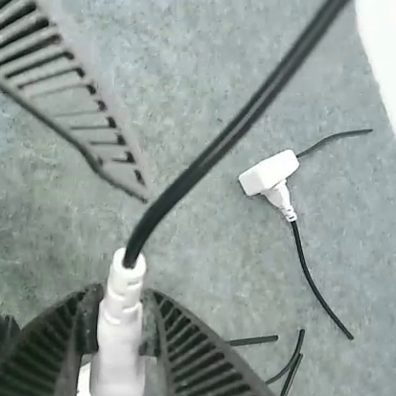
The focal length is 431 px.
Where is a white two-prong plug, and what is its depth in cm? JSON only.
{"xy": [117, 337], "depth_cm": 10.7}
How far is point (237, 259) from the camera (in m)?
0.366
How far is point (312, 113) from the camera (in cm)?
42.8
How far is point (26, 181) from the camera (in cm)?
31.1
